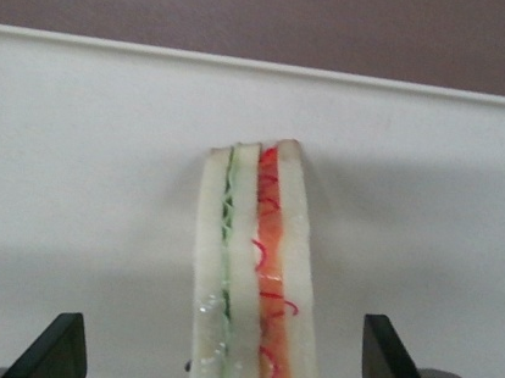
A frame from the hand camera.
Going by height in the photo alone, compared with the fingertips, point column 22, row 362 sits lower.
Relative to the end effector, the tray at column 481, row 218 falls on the right.
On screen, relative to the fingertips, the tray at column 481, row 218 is higher.
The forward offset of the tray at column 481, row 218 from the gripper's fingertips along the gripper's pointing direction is 91 millimetres.
